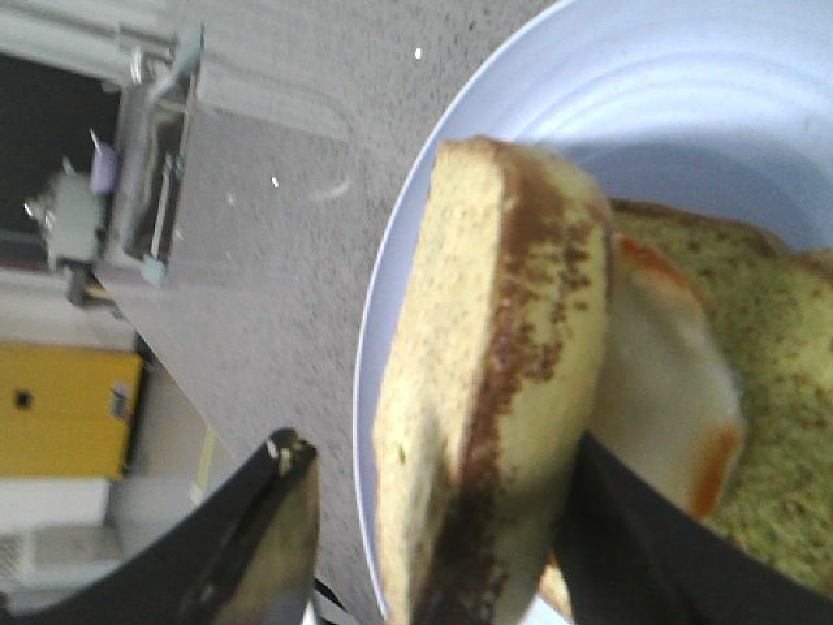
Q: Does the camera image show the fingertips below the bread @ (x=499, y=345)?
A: yes
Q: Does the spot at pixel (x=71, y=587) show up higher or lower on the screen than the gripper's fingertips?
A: lower
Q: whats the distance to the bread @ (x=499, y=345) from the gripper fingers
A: 3.5 cm
